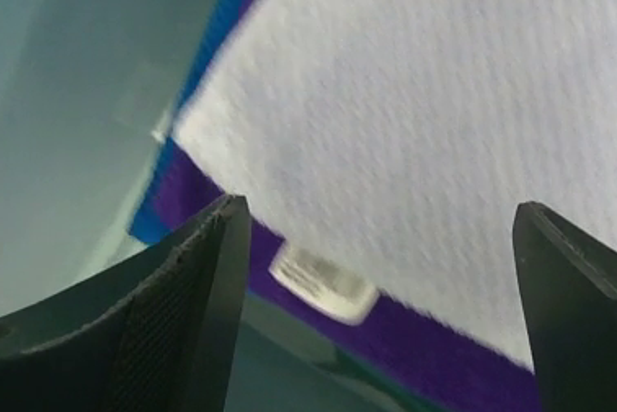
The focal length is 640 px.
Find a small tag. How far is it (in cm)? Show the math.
Position in the image: (320, 283)
Edges: (276, 257), (368, 310)
Size in pixels = √((368 - 276)² + (310 - 257)²) = 106 px
Physical size ≈ 3.2 cm
Distance = focal length × physical size / size in pixels = 640 × 3.2 / 106 = 19.3 cm
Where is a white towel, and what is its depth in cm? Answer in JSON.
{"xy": [498, 22], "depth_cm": 19.7}
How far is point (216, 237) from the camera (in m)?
0.12
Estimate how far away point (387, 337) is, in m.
0.19
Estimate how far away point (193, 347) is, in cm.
10.8
